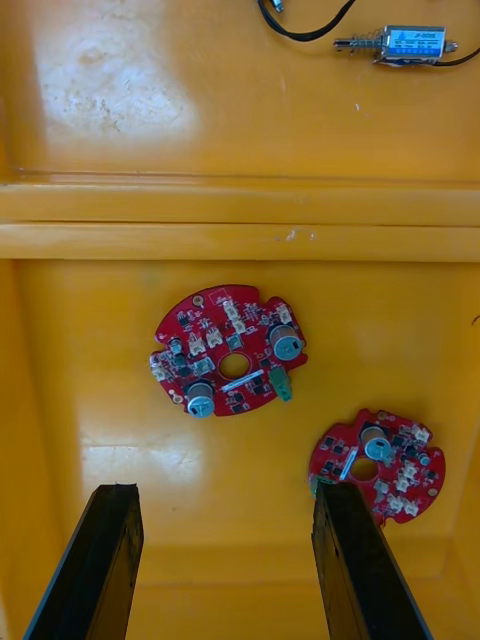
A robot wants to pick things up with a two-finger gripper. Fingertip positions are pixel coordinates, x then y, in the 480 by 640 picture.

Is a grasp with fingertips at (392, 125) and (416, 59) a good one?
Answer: No

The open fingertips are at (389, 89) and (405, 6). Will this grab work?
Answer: Yes

